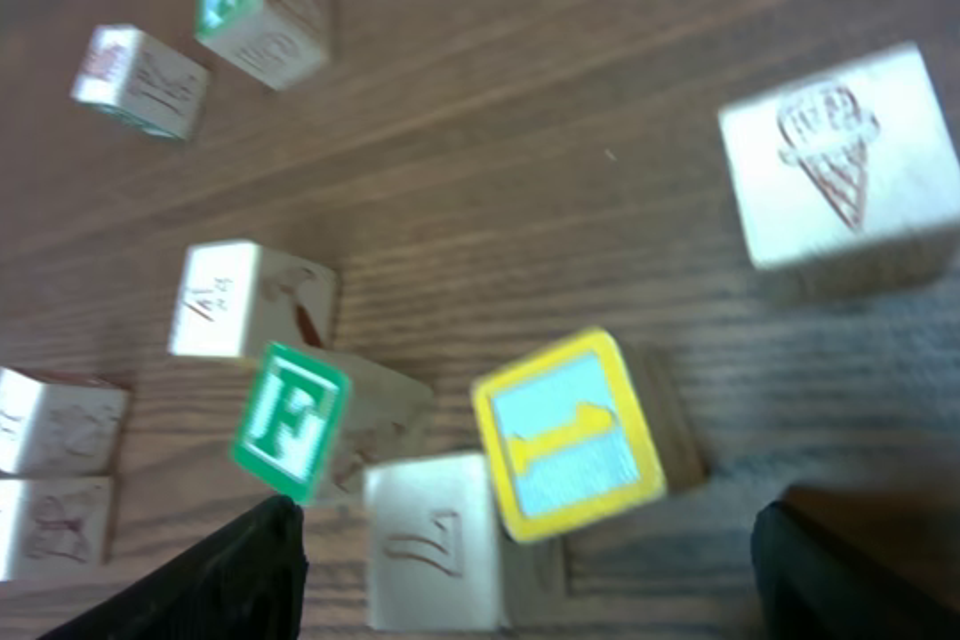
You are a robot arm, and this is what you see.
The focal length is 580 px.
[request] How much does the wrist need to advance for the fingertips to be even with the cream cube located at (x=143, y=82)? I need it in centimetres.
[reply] 16.2 cm along the approach axis.
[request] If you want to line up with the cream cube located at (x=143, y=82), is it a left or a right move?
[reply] Left.
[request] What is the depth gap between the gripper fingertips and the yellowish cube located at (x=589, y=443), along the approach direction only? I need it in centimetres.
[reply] 0.7 cm more.
